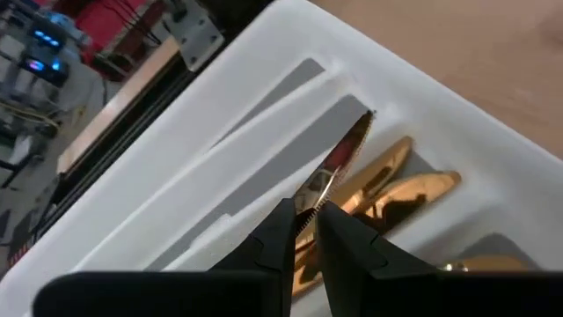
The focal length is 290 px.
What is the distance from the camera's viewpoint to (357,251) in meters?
0.065

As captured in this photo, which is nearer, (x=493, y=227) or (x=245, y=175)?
(x=493, y=227)

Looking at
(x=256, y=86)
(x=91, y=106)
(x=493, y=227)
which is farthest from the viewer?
(x=91, y=106)

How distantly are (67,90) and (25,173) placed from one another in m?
1.193

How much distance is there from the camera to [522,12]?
15.7cm

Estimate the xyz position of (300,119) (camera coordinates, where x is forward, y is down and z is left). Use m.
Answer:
(0.206, -0.030, -0.012)

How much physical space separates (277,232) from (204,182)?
15.7 cm

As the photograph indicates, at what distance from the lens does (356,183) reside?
15.4 cm

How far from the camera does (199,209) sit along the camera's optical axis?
0.740ft

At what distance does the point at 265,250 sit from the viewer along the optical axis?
0.065 m

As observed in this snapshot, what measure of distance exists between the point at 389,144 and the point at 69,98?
448.5 cm

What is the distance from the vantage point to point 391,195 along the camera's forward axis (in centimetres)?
14.3

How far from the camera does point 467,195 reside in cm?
12.7

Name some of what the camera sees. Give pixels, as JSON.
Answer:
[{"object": "white tray", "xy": [220, 140]}]

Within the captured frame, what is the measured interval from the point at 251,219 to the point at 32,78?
4.829m

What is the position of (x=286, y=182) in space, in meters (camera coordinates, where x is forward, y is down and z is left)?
(0.189, 0.014, -0.002)

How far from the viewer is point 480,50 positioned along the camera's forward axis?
0.161 meters

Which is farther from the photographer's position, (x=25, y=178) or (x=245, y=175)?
(x=25, y=178)
